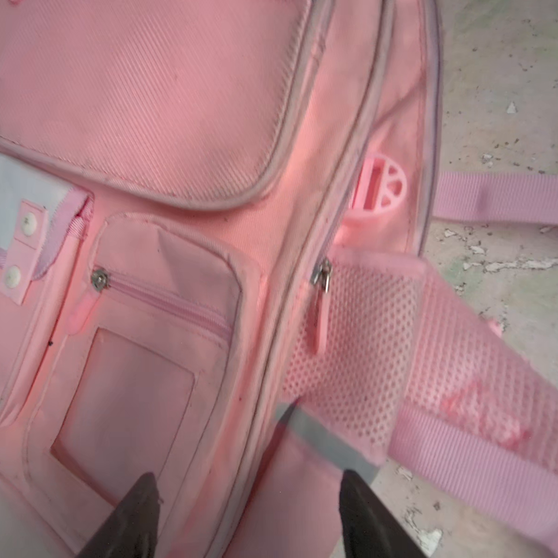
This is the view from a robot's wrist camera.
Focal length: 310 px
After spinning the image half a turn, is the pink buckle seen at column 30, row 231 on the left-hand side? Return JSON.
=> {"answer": "no"}
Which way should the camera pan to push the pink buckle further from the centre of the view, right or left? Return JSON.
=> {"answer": "right"}
